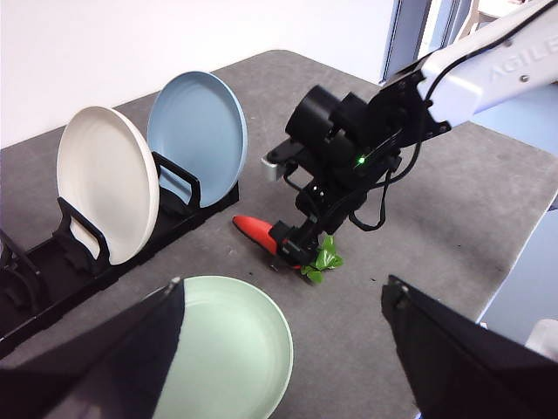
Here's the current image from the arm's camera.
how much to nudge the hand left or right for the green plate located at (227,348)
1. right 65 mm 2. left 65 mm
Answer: 2. left 65 mm
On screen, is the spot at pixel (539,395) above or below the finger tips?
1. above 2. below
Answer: 2. below
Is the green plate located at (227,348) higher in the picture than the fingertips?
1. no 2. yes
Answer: 1. no
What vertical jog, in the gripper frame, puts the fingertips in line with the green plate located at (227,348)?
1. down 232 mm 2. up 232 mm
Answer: 1. down 232 mm
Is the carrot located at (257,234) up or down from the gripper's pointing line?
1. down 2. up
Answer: 1. down
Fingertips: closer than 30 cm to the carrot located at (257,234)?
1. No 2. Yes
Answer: 1. No
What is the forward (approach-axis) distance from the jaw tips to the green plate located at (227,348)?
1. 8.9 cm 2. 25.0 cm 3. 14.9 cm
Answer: 2. 25.0 cm
